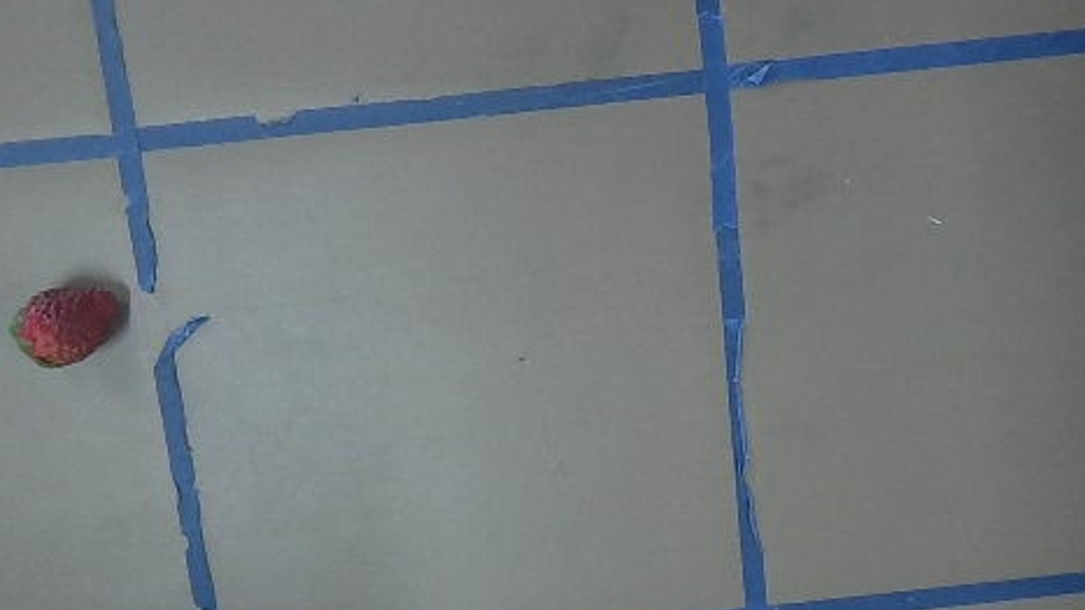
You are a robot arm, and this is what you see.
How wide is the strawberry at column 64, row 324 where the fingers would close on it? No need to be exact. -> 40mm.
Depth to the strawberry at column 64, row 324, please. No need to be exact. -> 433mm.
